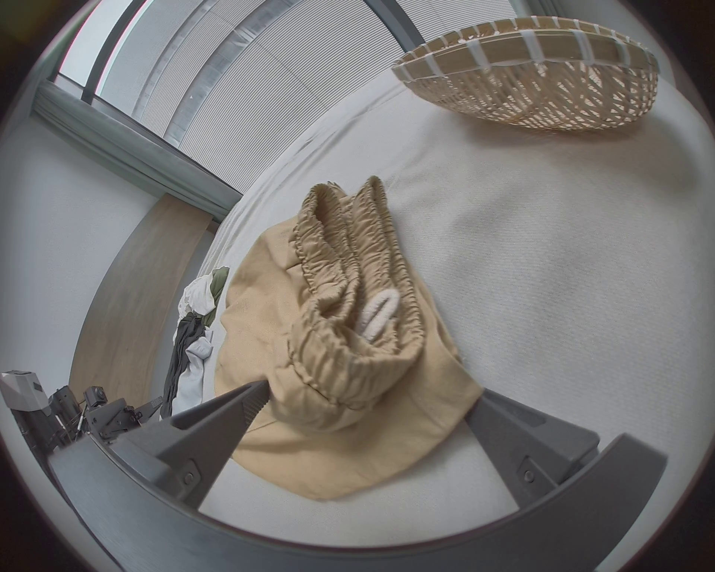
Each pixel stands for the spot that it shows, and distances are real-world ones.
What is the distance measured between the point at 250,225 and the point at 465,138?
0.51 m

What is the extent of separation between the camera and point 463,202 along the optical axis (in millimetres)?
109

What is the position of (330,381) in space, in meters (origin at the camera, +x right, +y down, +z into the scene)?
(-0.009, 0.034, 0.064)

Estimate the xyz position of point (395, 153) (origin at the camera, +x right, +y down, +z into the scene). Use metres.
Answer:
(0.042, -0.143, 0.181)

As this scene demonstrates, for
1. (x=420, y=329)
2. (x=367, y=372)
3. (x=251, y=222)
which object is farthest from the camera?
(x=251, y=222)

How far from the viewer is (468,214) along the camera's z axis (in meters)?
0.10

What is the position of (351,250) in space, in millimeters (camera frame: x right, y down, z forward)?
(-3, -23, 122)

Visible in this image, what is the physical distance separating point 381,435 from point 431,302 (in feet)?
0.23

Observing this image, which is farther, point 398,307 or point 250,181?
point 250,181

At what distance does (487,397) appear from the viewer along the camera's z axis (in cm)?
6.0

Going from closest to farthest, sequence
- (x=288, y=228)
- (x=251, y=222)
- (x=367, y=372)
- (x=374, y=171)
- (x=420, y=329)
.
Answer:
(x=367, y=372) < (x=420, y=329) < (x=288, y=228) < (x=374, y=171) < (x=251, y=222)

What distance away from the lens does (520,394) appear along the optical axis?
0.191 feet

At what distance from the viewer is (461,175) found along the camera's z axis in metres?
0.12

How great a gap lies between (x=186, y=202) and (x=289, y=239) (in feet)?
4.73

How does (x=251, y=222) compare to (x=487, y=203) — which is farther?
(x=251, y=222)

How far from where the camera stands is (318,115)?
835 millimetres

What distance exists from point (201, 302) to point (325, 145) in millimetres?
465

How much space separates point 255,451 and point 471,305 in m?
0.19

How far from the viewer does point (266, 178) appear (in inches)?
28.34

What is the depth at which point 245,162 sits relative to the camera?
97.0 centimetres

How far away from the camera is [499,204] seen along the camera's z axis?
0.299 feet

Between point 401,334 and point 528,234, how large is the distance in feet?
0.27

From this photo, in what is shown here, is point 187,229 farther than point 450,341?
Yes
